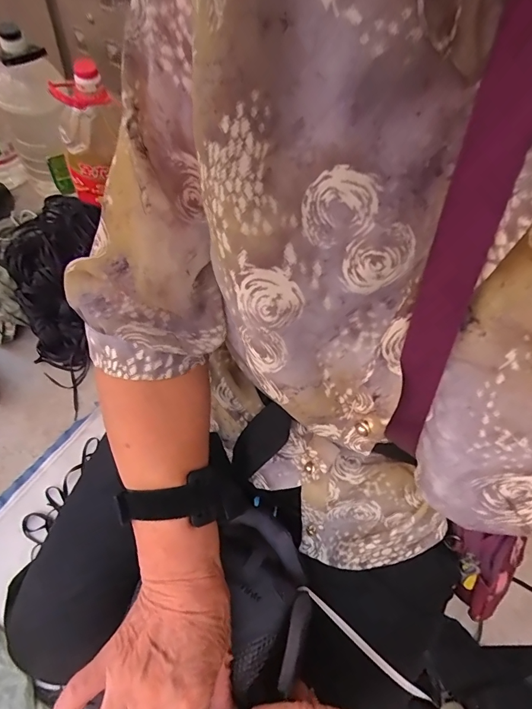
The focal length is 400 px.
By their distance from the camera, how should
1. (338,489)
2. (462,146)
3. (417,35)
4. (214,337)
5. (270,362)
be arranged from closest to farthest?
(417,35)
(462,146)
(270,362)
(214,337)
(338,489)

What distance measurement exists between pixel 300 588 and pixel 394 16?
0.346m

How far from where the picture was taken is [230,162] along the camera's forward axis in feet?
0.497

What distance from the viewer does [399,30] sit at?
0.132 metres

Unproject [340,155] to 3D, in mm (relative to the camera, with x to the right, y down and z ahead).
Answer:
(25, -68, 149)

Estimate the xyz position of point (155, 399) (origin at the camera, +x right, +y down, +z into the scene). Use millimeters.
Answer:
(-67, 28, 233)

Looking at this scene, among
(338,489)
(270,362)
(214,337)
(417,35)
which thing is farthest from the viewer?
(338,489)

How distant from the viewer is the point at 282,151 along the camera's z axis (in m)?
0.156

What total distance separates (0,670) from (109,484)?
48.3 cm

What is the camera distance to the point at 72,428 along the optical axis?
2.610 feet

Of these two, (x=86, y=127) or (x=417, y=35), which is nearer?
(x=417, y=35)

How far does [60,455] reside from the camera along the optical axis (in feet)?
2.477

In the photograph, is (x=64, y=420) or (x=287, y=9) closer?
(x=287, y=9)

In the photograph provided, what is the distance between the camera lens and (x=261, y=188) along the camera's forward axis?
0.156 meters

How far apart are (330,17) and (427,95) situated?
40 millimetres

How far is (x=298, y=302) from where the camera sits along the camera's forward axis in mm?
173

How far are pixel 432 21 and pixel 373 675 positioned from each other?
42.2 cm

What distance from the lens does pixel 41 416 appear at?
0.809 m

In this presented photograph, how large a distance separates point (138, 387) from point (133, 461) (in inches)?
1.89

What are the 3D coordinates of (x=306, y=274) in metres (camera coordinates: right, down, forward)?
(0.016, -0.032, 0.168)

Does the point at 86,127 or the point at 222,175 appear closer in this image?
the point at 222,175

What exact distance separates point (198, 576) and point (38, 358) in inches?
30.22

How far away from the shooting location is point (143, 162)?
0.185m
